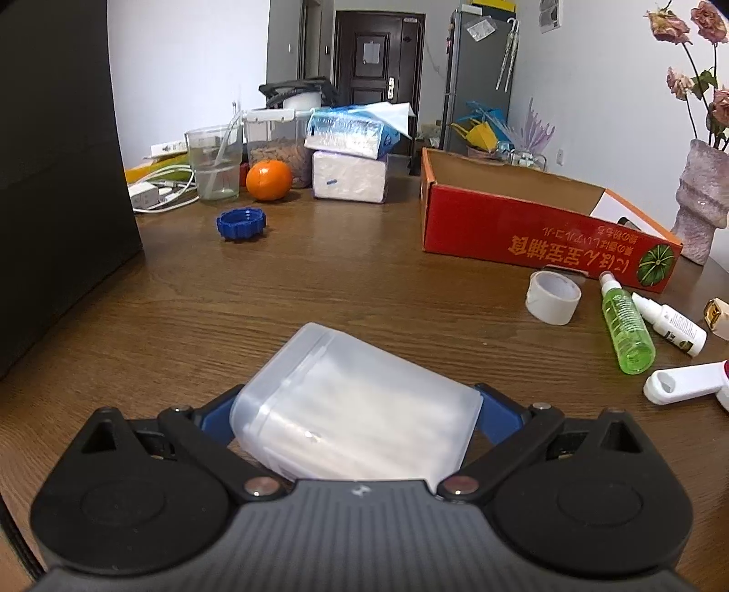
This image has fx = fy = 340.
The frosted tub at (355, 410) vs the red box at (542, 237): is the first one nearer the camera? Yep.
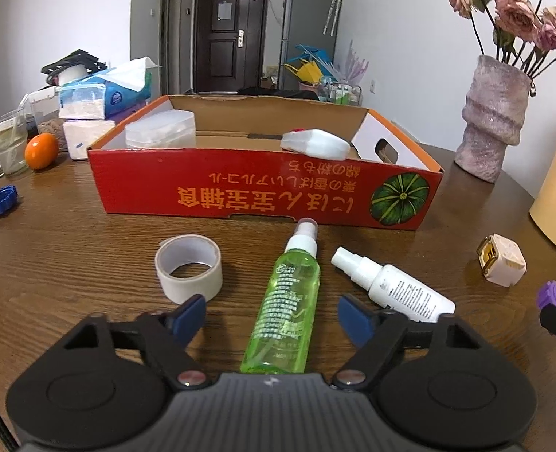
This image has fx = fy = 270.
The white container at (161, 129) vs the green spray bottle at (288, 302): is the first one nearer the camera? Nope.
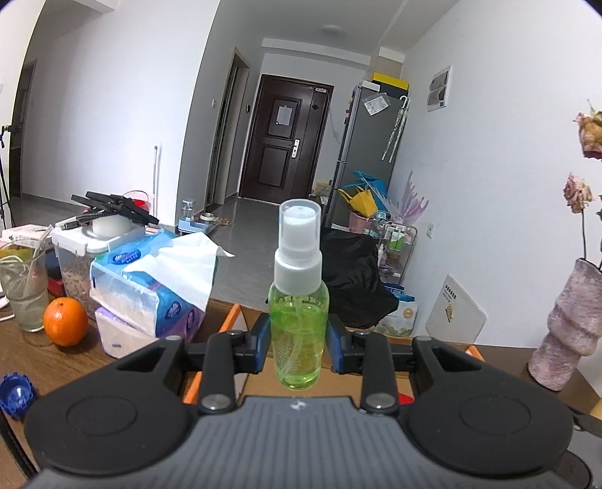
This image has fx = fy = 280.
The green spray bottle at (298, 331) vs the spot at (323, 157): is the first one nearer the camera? Yep.
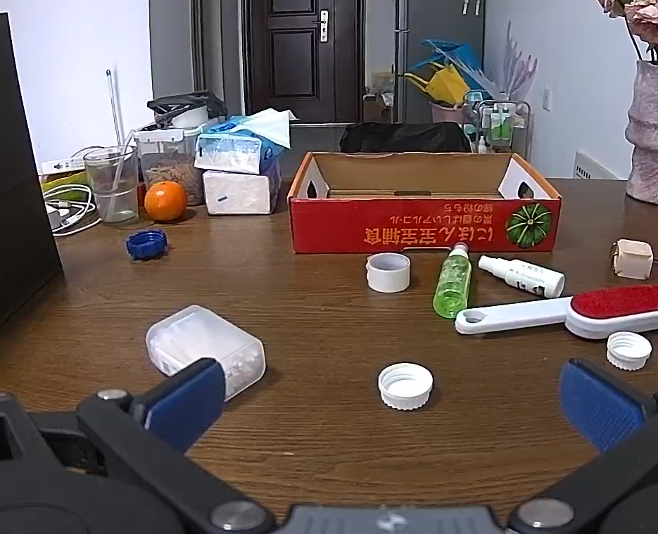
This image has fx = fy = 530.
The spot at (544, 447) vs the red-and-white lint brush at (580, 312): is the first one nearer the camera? Yep.
